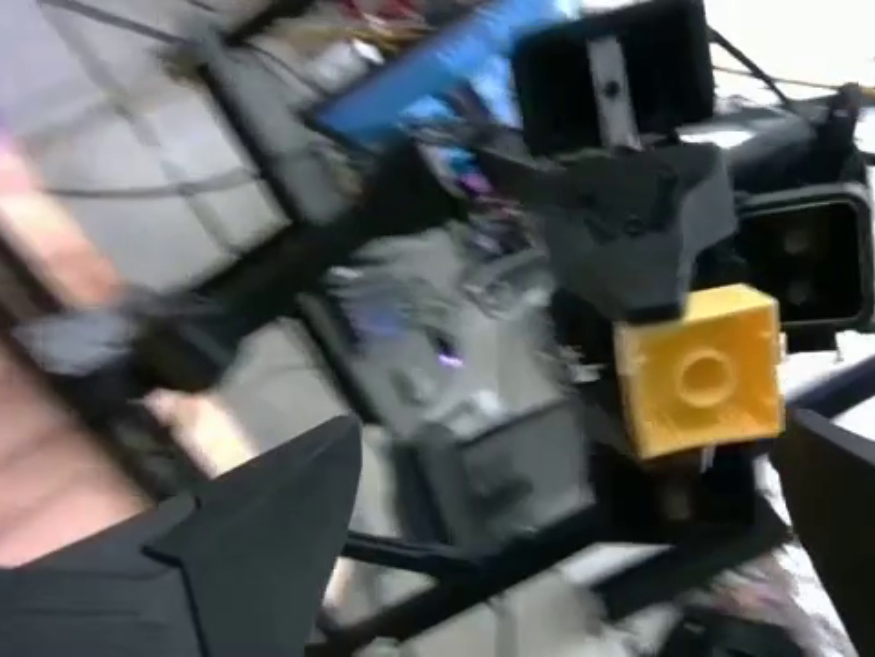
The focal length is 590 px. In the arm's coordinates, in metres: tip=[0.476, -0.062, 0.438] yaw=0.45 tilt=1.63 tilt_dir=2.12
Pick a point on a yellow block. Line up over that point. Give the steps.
Yellow block: pixel (700, 373)
Where the gripper would land: left of the picture
Error right in the picture ≈ 0.010 m
Error up in the picture ≈ 0.018 m
Picture right, in the arm's axes = (cos(yaw), sin(yaw)) = (cos(0.45), sin(0.45)) = (0.900, 0.435)
Picture up, in the arm's axes = (-sin(yaw), cos(yaw)) = (-0.435, 0.900)
Move = error right × picture right + error up × picture up = 0.010 × (0.900, 0.435) + 0.018 × (-0.435, 0.900) = (0.001, 0.021) m
New position = tip + move = (0.476, -0.062) + (0.001, 0.021) = (0.477, -0.041) m
Length of the move = √(0.001² + 0.021²) = 0.021 m
Already lined up (within 0.02 m)? 0.021 ≥ 0.02, so no
